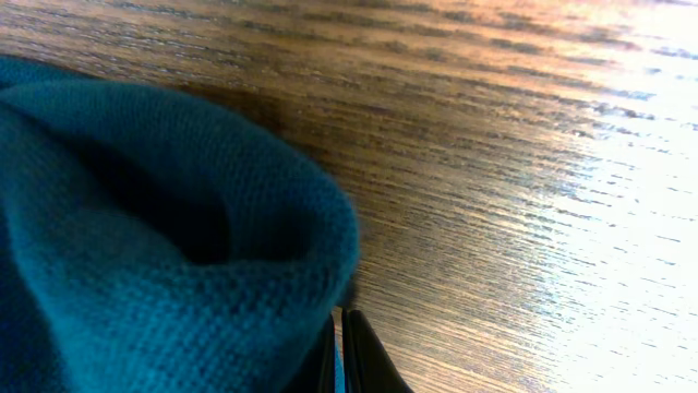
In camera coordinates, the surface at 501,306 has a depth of 8.1 cm.
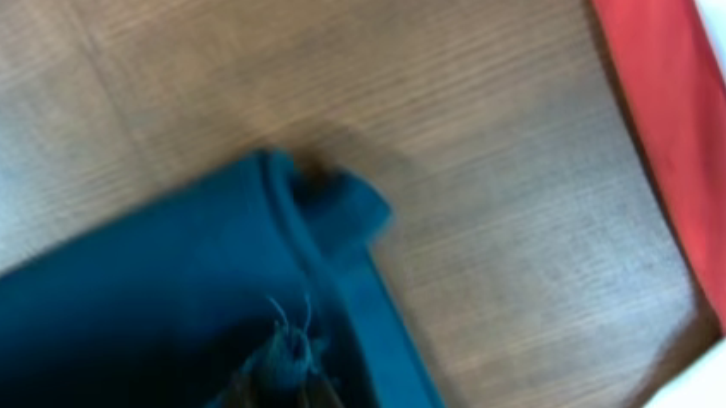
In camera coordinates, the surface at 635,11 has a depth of 18.8 cm.
